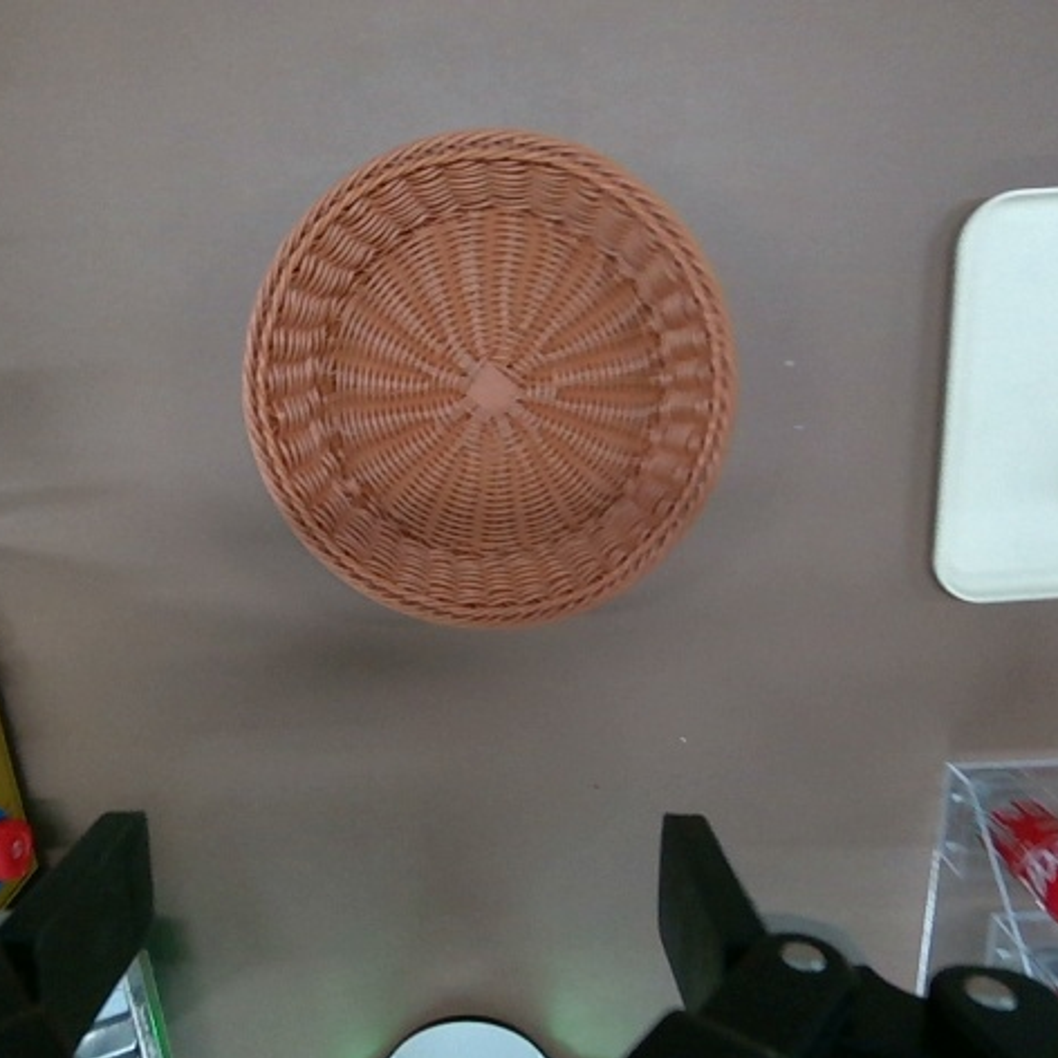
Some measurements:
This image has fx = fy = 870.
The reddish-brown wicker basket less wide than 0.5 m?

Yes.

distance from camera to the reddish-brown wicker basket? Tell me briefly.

Around 0.555 m.

